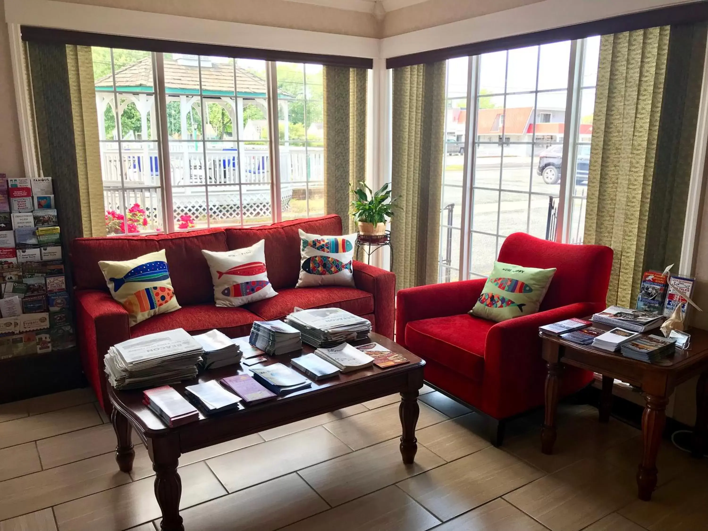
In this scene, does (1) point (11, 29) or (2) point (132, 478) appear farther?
(1) point (11, 29)

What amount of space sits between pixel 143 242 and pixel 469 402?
2.17m

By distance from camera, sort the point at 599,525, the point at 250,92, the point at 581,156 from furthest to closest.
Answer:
the point at 250,92, the point at 581,156, the point at 599,525

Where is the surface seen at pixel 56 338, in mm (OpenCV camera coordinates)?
(-1789, 439, 3355)

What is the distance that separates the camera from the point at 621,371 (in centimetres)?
239

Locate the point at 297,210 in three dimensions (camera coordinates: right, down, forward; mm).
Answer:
(-459, -446, 4535)

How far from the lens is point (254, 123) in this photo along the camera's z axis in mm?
4207

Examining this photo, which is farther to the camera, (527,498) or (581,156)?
(581,156)

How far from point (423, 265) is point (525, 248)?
125 cm

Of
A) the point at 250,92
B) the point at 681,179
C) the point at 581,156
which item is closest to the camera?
the point at 681,179

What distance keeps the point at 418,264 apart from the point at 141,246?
6.98ft

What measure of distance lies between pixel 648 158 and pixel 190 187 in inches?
115

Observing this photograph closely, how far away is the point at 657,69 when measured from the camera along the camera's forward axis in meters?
2.77

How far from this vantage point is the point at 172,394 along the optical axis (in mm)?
2078

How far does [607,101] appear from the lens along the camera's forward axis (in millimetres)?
2984

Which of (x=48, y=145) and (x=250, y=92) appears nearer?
(x=48, y=145)

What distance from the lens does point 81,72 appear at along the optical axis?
3414 mm

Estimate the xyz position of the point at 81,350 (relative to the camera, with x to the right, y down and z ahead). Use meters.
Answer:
(-1.66, 0.52, 3.40)

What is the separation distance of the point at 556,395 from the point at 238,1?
3.25 m

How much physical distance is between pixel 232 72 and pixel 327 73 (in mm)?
770

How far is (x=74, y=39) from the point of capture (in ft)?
10.9

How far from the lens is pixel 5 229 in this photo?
10.3 feet

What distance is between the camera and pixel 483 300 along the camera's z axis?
326cm
